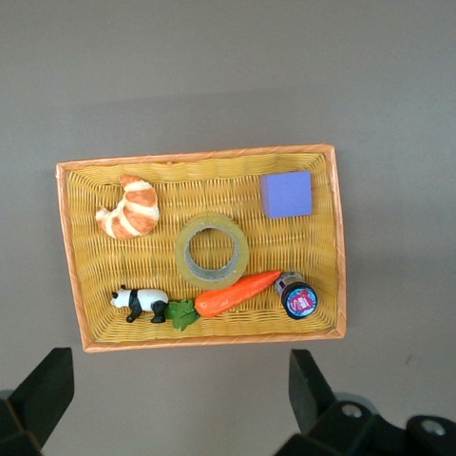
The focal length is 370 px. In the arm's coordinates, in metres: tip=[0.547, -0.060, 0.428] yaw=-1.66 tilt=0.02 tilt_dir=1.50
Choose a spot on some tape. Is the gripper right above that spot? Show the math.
Tape: at (184, 253)
Going straight down, the gripper lands at: (203, 247)
Offset right in the picture ≈ -0.026 m
Offset up in the picture ≈ -0.003 m
Picture right, in the arm's axes = (cos(yaw), sin(yaw)) = (cos(-1.66), sin(-1.66)) = (-0.089, -0.996)
Picture up, in the arm's axes = (-sin(yaw), cos(yaw)) = (0.996, -0.089)
Move = offset right × picture right + offset up × picture up = -0.026 × (-0.089, -0.996) + (-0.003) × (0.996, -0.089) = (-0.001, 0.026) m
New position = tip + move = (0.547, -0.060) + (-0.001, 0.026) = (0.546, -0.034) m
Distance to move = √((-0.001)² + 0.026²) = 0.026 m
Lined up (within 0.02 m)? 0.026 ≥ 0.02, so no
